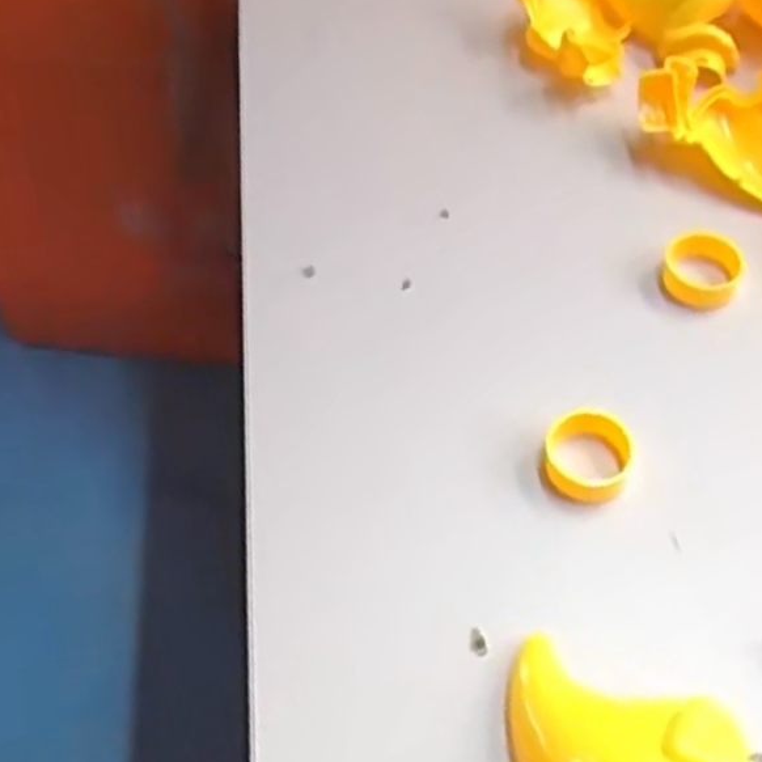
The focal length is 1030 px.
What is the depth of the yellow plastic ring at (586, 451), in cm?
30.4
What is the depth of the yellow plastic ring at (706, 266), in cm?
34.8
